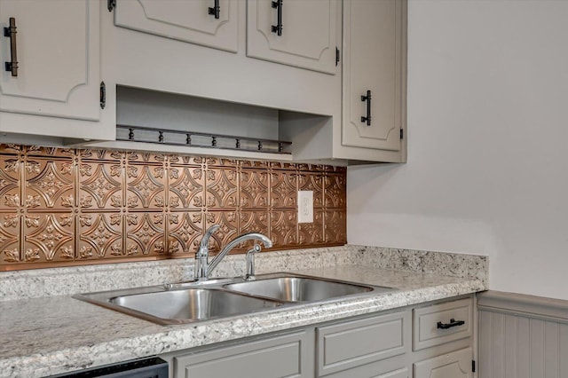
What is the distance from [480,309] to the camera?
2195mm

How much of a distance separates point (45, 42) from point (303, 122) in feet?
3.62

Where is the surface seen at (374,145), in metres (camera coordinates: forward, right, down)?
(2.33, 0.39, -0.18)

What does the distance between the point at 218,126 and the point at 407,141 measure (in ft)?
2.83

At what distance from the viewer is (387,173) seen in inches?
99.5

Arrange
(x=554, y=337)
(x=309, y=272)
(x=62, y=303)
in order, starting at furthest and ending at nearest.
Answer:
(x=309, y=272) > (x=554, y=337) > (x=62, y=303)

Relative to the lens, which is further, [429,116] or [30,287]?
[429,116]

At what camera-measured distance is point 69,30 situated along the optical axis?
148 centimetres

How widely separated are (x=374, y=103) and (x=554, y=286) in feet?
3.25

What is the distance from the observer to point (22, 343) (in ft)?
3.78

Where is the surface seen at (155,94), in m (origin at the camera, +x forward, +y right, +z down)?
(2.01, -0.47, -0.35)

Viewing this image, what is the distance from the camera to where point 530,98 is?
2.07m

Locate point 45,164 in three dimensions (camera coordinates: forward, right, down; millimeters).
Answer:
(1721, -747, -76)

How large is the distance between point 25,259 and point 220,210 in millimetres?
749

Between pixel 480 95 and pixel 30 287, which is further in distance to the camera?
pixel 480 95

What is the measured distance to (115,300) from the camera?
5.57 feet

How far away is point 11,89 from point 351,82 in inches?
50.7

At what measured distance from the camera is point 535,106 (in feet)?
6.73

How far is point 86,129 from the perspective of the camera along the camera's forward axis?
1520 mm

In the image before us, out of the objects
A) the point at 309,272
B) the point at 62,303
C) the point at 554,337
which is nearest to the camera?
the point at 62,303

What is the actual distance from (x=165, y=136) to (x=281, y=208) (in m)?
0.63

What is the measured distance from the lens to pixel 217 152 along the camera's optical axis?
2.07m

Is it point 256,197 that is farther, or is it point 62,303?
point 256,197
